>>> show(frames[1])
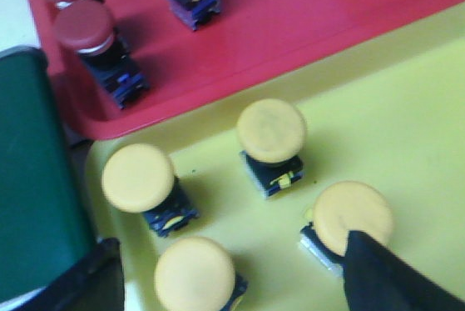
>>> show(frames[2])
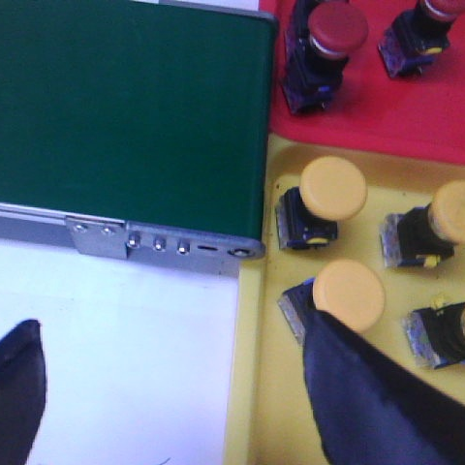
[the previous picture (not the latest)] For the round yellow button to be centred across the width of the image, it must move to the right.
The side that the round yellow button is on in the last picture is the right.
